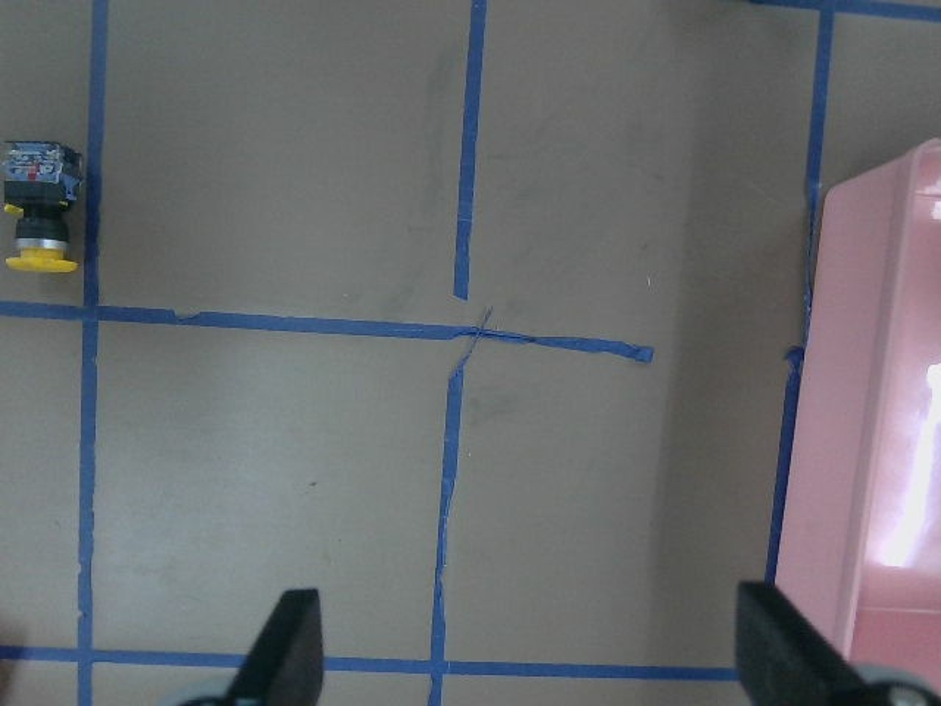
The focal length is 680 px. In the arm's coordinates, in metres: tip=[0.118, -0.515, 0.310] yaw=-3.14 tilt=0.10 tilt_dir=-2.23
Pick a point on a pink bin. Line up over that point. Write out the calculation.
Pink bin: at (860, 543)
Spot straight below the gripper: (467, 429)
Error right in the image ≈ 0.216 m
Error up in the image ≈ -0.058 m
Image right, in the arm's axes = (cos(yaw), sin(yaw)) = (cos(-3.14), sin(-3.14)) = (-1.000, -0.002)
Image up, in the arm's axes = (-sin(yaw), cos(yaw)) = (0.002, -1.000)
Move = error right · image right + error up · image up = 0.216 · (-1.000, -0.002) + (-0.058) · (0.002, -1.000) = (-0.216, 0.058) m
New position = tip + move = (0.118, -0.515) + (-0.216, 0.058) = (-0.098, -0.457) m
Distance to move = √((-0.216)² + 0.058²) = 0.224 m
Lined up before moving (within 0.02 m)? 0.224 ≥ 0.02, so no
